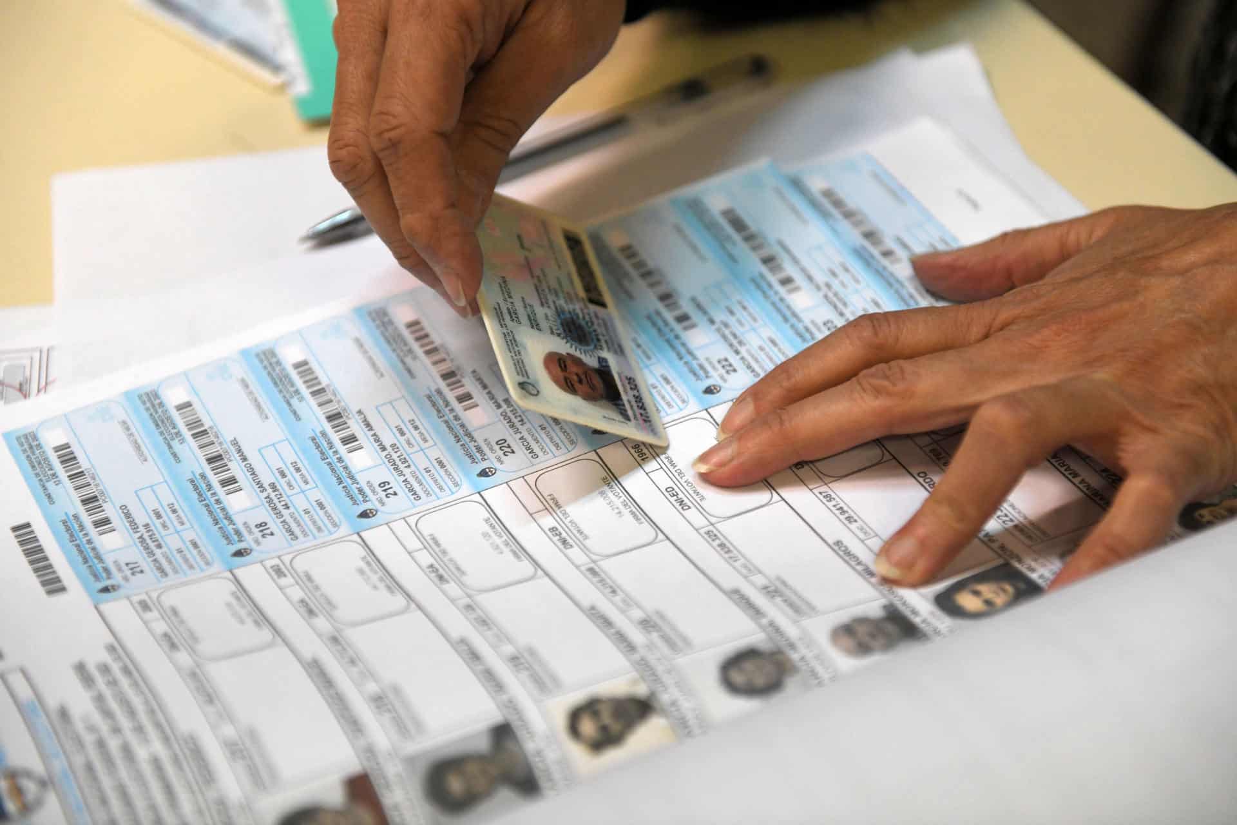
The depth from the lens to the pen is thirty-nine centimetres.
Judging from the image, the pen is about fourteen centimetres long.
